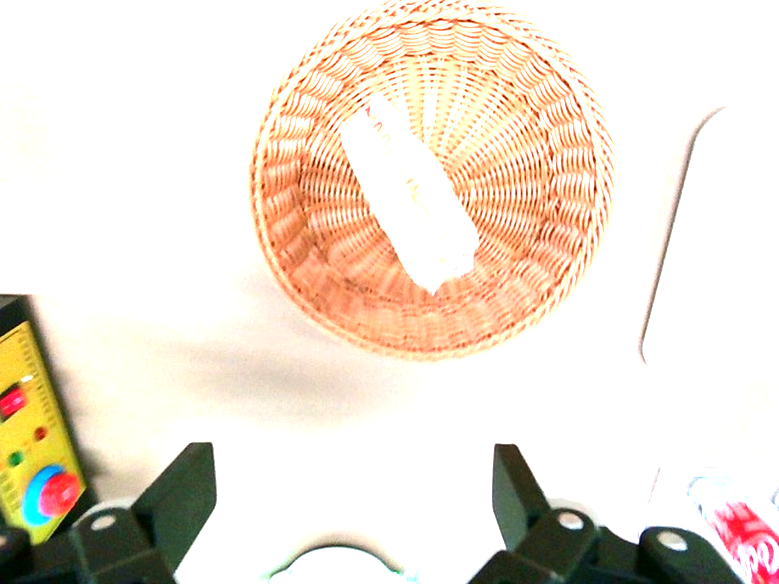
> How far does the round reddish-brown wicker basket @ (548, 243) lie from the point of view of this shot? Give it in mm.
421
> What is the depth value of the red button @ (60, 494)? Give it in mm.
497
